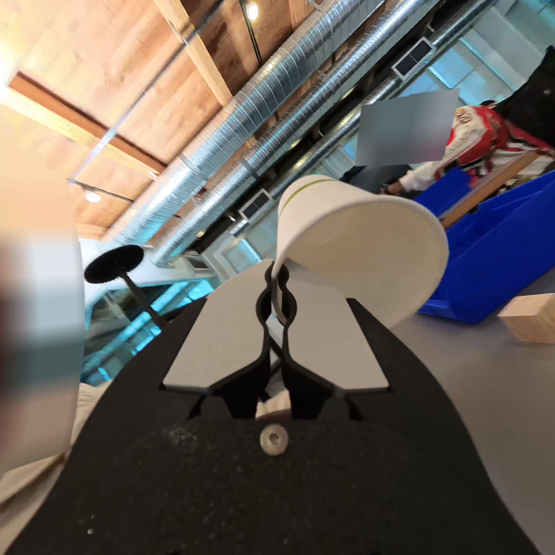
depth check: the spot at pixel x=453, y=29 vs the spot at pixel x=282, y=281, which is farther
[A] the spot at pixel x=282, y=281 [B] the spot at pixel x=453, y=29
B
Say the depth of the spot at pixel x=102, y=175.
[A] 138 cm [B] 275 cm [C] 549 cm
B
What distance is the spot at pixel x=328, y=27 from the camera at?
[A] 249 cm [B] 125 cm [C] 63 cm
A
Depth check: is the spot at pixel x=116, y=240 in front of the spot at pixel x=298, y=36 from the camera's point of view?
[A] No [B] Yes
A
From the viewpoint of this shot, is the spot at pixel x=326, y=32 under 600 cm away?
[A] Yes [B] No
A
